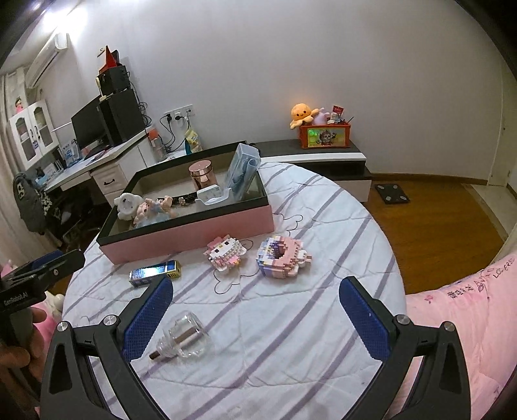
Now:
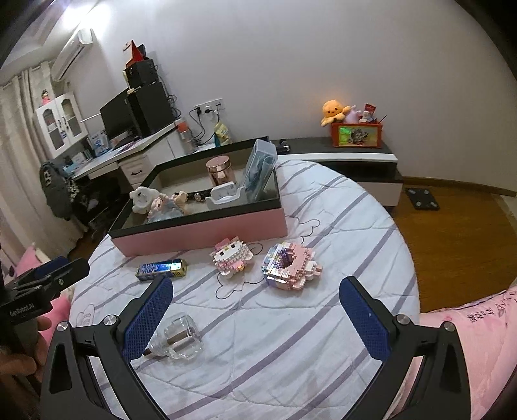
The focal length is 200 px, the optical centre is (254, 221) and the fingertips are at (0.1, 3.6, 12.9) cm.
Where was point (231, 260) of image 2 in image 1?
[227, 256]
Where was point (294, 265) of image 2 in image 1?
[287, 254]
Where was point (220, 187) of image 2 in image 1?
[206, 190]
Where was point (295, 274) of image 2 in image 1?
[289, 262]
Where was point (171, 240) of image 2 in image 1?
[161, 243]
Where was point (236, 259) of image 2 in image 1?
[232, 255]
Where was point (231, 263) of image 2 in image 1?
[227, 258]
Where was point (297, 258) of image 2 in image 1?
[288, 248]
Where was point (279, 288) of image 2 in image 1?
[275, 277]
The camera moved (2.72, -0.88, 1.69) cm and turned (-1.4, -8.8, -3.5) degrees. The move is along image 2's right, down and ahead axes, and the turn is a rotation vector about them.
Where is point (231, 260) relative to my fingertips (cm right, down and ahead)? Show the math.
Match in image 1: (227, 256)
Lens distortion: small
Without the rotation = (227, 256) rotated by (1.4, 8.8, 3.5) degrees = (256, 250)
Shift in x = 256 - 231 = 25 px
Pixels from centre = 256 - 254 = 2 px
Depth = (focal length × move right - pixels from centre × move ahead) / shift = (200 × 2.72 - 2 × 1.69) / 25 = (544 - 3.38) / 25 = 540.62 / 25 = 21.6 cm
Right of the camera = (x - centre x) × depth / focal length = (231 - 254) × 21.6 / 200 = -2.5 cm
Down from the camera = (y - centre y) × depth / focal length = (260 - 221) × 21.6 / 200 = 4.2 cm
From the fingertips = (right, down, depth) - fingertips = (-2.5, 4.2, 21.6) - (0.1, 3.6, 12.9) = (-2.6, 0.6, 8.7) cm
If I closed now, would that point be between the fingertips? no
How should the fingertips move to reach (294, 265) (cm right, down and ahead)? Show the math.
Match in image 1: (287, 254)
Lens distortion: small
Without the rotation = (287, 254) rotated by (1.4, 8.8, 3.5) degrees = (317, 253)
Shift in x = 317 - 294 = 23 px
Pixels from centre = 317 - 254 = 63 px
Depth = (focal length × move right - pixels from centre × move ahead) / shift = (200 × 2.72 - 63 × 1.69) / 23 = (544 - 106.47) / 23 = 437.53 / 23 = 19.0 cm
Right of the camera ≈ 3.9 cm
Down from the camera ≈ 4.3 cm
From the fingertips = (right, down, depth) - fingertips = (3.9, 4.3, 19.0) - (0.1, 3.6, 12.9) = (3.8, 0.7, 6.1) cm
If I closed now, would that point be between the fingertips? no
